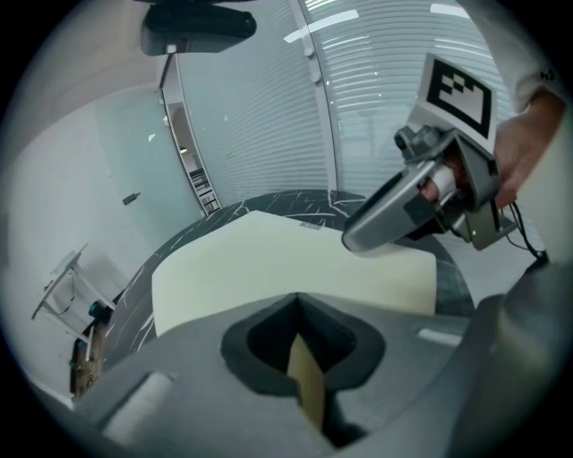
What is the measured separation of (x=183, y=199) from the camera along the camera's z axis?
1.482 m

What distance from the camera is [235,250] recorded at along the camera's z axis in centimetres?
15.6

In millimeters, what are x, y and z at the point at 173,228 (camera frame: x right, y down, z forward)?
(-1540, 13, 1435)

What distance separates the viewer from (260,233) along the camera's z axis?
0.174 metres

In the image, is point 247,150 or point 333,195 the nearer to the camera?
point 333,195

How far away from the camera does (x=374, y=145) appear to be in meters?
0.325

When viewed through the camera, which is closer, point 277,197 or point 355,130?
point 355,130

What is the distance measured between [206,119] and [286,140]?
2.129 feet

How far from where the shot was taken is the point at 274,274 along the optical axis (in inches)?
5.06

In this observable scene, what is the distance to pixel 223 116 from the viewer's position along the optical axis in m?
0.564

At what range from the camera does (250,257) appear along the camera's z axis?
14.6 cm

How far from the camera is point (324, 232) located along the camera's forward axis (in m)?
0.154

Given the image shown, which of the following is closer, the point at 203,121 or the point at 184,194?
the point at 203,121

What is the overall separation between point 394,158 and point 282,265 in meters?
0.429

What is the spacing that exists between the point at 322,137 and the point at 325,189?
192mm

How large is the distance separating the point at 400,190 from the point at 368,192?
0.392 metres

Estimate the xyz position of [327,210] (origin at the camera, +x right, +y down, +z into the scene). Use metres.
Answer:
(0.094, -0.045, 0.347)
